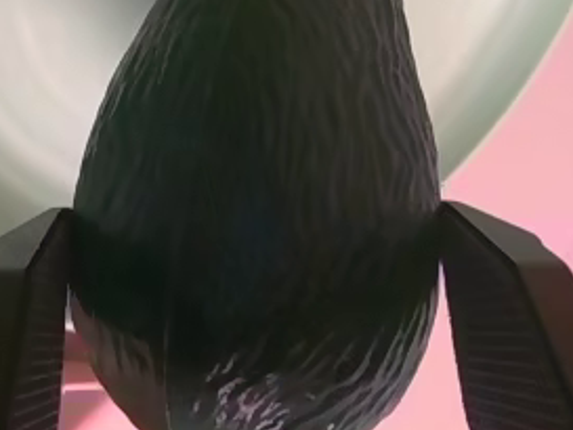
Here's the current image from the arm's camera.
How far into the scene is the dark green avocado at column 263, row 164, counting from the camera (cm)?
About 10.3 cm.
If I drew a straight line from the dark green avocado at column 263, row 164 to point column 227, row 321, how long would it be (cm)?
About 2.0 cm.
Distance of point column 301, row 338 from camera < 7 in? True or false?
True.
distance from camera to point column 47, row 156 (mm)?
About 171 mm.
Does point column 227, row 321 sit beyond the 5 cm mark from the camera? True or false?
True.
